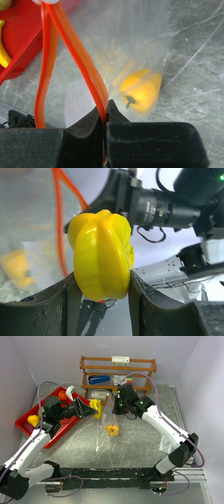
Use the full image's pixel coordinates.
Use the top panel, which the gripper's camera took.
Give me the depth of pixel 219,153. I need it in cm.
around 33.4cm
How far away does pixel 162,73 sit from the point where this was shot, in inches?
around 13.7in
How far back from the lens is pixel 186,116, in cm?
around 34.6cm
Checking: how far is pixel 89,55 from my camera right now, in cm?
around 40.6cm
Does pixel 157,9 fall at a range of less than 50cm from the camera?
yes
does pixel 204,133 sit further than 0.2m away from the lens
yes
